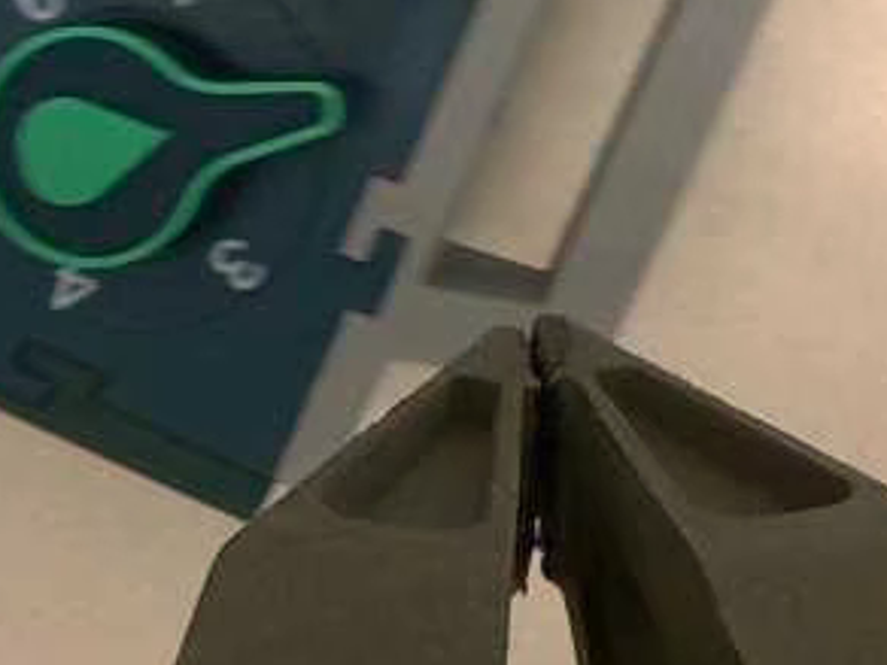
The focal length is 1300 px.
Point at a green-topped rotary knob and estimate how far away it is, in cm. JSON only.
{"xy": [92, 153], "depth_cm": 21.4}
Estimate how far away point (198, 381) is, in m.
0.237
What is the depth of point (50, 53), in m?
0.213
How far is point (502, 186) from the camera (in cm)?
31.3
